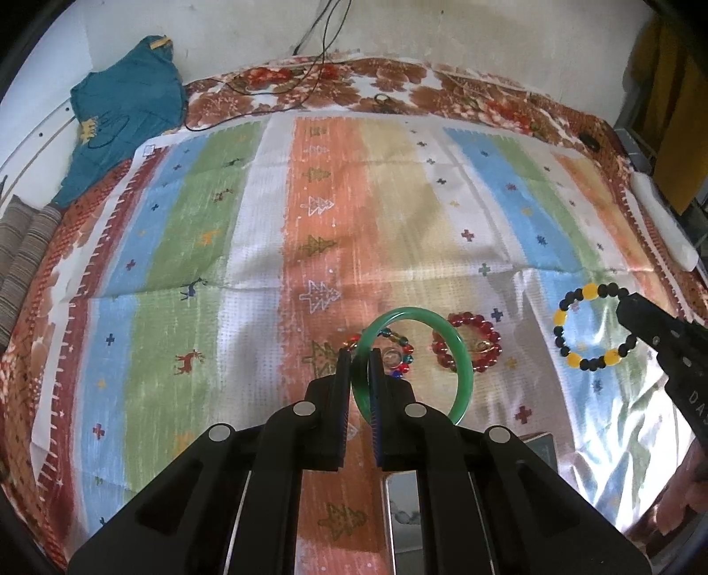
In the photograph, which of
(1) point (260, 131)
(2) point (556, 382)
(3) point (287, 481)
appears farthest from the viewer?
(1) point (260, 131)

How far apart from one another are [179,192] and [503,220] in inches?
19.91

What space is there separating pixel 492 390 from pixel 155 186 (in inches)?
23.16

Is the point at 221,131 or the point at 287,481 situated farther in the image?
the point at 221,131

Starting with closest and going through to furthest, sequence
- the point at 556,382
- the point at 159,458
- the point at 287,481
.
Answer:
the point at 287,481 → the point at 159,458 → the point at 556,382

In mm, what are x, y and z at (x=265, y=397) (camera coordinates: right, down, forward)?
(-82, 93, 217)

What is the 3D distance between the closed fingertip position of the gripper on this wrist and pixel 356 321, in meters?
0.135

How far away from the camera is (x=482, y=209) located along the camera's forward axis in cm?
35.7

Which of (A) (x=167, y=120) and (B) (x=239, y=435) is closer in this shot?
(B) (x=239, y=435)

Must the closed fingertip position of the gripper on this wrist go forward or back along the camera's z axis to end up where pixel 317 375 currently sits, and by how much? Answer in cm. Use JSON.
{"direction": "forward", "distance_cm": 10.4}

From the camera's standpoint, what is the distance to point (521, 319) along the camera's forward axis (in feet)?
0.891

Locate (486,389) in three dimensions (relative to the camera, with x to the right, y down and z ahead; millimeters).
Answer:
(126, 97, 234)

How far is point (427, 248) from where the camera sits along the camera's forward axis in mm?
311

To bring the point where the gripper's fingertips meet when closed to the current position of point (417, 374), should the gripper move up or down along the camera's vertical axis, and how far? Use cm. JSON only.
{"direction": "down", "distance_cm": 4.3}

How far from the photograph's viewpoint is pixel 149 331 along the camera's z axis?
0.768ft

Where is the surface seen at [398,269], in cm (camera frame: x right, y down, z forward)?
(4.3, -2.4, 29.6)

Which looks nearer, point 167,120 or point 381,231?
point 381,231

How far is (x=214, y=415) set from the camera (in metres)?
0.202

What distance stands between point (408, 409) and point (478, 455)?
0.086ft

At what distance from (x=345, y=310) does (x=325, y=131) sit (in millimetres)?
360

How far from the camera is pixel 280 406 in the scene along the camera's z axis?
214 millimetres

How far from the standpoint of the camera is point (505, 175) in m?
0.424

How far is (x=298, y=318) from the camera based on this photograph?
0.262 meters

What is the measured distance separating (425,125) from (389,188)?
0.879ft

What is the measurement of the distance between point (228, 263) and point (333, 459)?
272mm

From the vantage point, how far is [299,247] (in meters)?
0.304

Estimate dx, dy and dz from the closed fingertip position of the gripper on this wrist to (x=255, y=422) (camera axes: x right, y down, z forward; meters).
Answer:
(-0.088, 0.078, 0.073)
